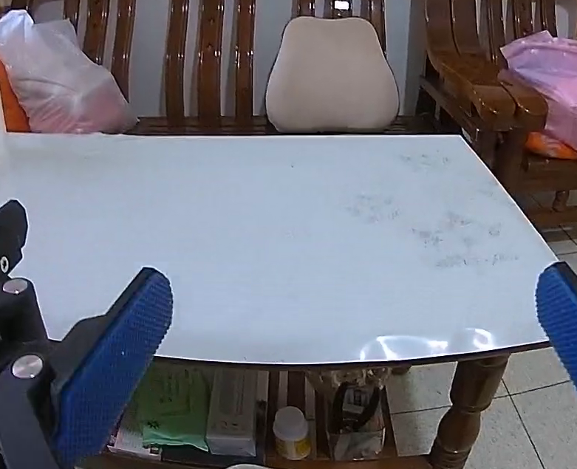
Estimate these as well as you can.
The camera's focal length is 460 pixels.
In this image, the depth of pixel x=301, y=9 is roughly 142.7 cm.
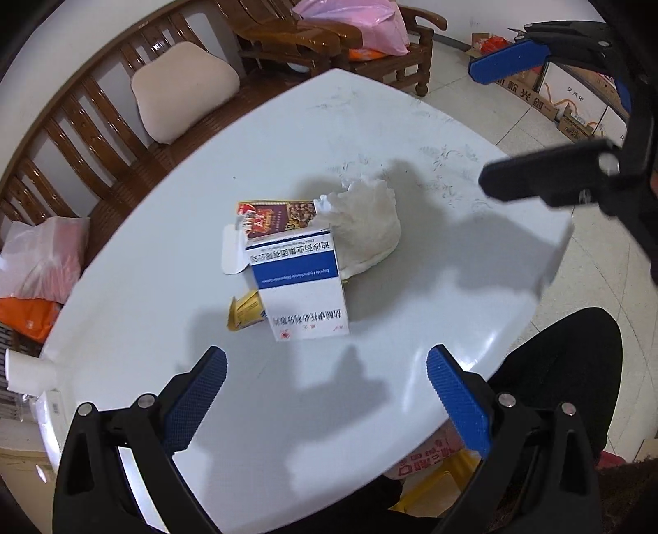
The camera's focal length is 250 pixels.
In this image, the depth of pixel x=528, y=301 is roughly 18.4 cm.
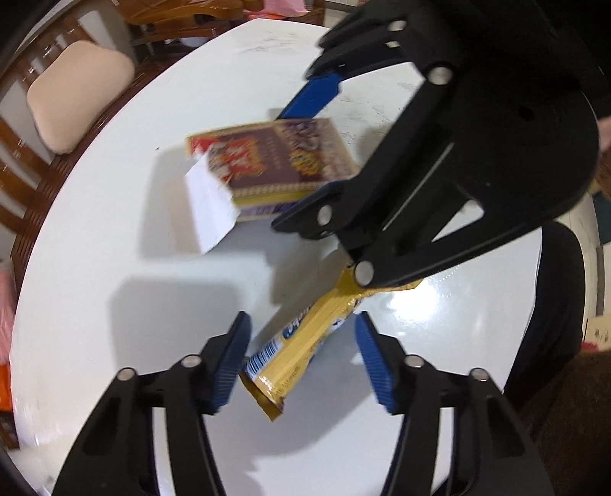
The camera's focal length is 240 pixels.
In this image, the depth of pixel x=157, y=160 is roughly 15.7 cm.
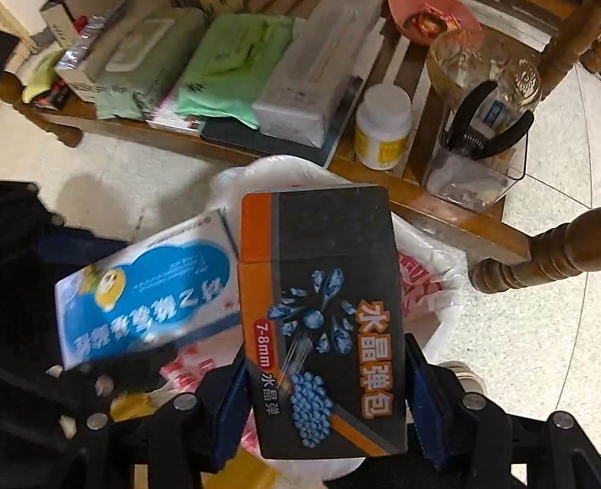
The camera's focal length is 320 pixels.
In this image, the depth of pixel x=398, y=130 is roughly 23.9 cm.
